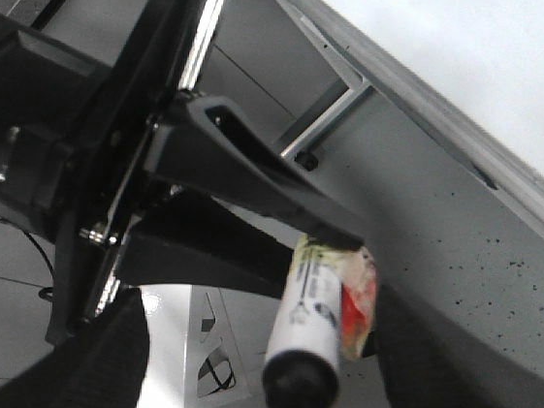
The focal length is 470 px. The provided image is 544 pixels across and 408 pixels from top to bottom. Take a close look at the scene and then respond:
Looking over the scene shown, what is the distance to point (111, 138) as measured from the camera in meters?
0.149

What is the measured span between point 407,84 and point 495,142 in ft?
0.237

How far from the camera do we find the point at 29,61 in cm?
14.5

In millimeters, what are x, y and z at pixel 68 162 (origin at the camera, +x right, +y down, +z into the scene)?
(-62, -13, 145)

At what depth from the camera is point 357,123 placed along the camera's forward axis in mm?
1398

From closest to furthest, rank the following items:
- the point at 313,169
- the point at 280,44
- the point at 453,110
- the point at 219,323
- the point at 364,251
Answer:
the point at 364,251 < the point at 453,110 < the point at 219,323 < the point at 280,44 < the point at 313,169

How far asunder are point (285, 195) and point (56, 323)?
108mm

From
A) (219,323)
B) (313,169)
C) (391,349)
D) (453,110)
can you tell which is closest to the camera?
(391,349)

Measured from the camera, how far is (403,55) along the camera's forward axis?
30.4 cm

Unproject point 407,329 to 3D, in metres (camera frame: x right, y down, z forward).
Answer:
(0.027, 0.025, 0.096)

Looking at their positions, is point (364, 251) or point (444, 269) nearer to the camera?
point (364, 251)

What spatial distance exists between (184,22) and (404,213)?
1137 mm

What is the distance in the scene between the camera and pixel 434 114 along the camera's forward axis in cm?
29.0

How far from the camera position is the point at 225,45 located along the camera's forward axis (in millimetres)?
1071

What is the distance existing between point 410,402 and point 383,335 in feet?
0.055

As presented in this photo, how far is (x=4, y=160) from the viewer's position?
15.2 centimetres

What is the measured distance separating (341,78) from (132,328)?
127.4cm

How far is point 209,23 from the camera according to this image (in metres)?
0.161

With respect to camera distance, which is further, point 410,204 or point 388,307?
point 410,204

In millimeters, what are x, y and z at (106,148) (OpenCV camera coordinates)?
(-53, -18, 151)

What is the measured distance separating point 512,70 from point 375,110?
1.174 meters

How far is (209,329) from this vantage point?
56.3 cm
